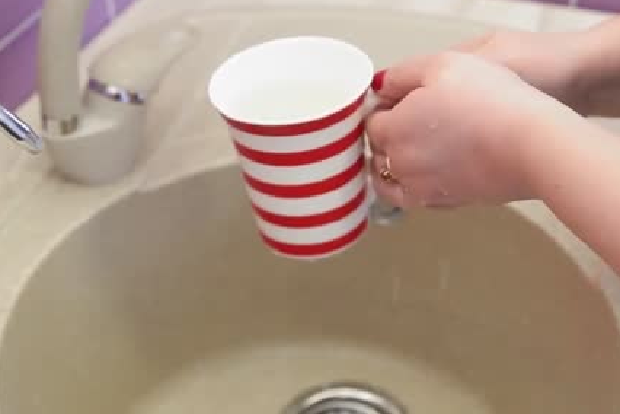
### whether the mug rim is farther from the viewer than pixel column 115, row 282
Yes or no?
no

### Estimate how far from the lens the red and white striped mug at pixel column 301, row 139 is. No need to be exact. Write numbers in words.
seven hundred twenty-six millimetres

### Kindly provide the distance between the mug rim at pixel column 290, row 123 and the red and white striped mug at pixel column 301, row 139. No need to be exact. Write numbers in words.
fifteen millimetres

